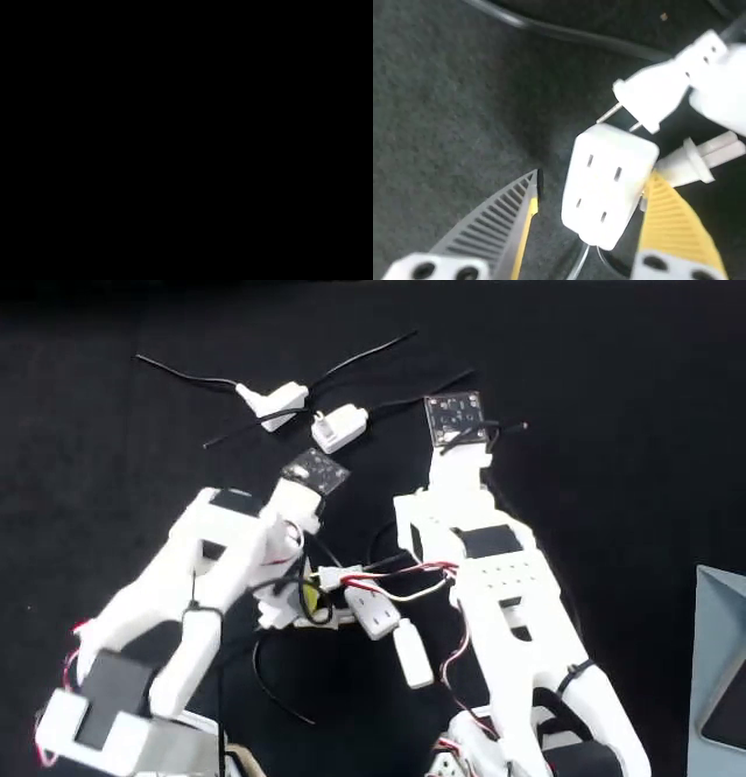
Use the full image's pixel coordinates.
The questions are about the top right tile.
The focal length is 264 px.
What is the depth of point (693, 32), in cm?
10.5
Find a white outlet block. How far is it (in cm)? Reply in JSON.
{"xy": [609, 186], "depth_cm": 11.5}
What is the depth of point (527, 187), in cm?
11.2
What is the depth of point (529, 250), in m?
0.152
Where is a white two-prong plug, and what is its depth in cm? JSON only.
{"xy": [652, 99], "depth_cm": 10.3}
